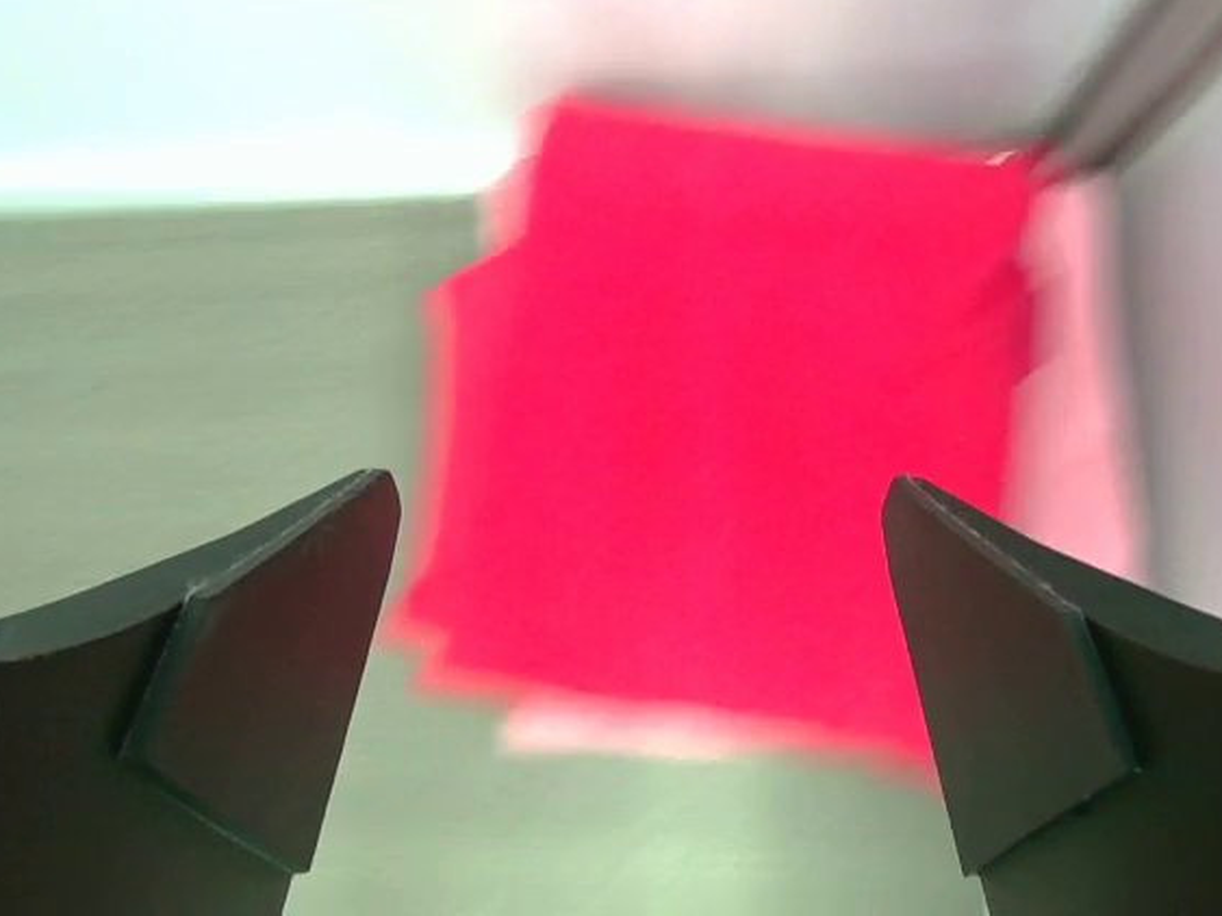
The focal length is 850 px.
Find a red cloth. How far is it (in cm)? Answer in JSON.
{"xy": [736, 328], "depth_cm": 34.0}
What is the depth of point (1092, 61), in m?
0.312
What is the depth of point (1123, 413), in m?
0.327
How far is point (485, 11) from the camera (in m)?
0.291
